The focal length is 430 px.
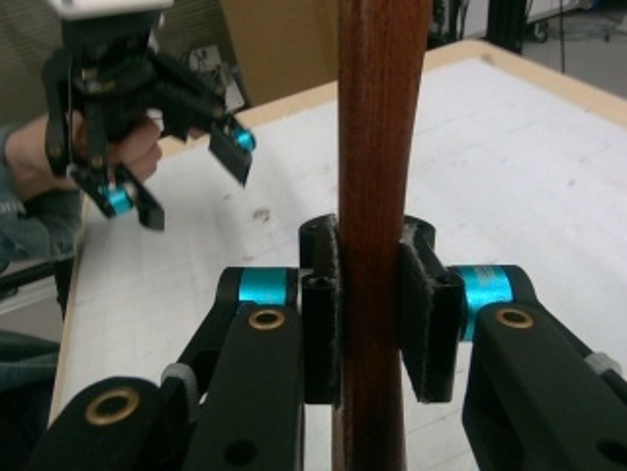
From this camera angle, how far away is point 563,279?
274mm

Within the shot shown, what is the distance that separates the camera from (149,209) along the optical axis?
23.4 centimetres

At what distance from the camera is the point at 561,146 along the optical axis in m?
0.380

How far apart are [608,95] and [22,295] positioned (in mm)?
1552

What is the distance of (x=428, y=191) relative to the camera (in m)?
0.368

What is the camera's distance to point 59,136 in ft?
0.803

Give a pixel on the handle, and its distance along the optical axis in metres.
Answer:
(375,177), 0.082 metres

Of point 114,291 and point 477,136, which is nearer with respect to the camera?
point 114,291

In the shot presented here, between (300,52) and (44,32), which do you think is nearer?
(300,52)

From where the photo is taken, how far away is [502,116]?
0.434 m

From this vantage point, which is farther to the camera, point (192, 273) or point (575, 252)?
point (192, 273)

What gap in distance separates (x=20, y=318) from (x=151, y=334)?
1.220 m

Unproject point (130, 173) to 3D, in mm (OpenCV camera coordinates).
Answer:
(-103, -35, 241)

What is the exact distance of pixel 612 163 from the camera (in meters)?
0.348

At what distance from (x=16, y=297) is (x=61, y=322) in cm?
25.0

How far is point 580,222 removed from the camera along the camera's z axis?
30.7 cm

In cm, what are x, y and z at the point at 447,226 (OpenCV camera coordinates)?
(10.5, -0.7, 33.1)

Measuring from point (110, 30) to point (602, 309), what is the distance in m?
0.337
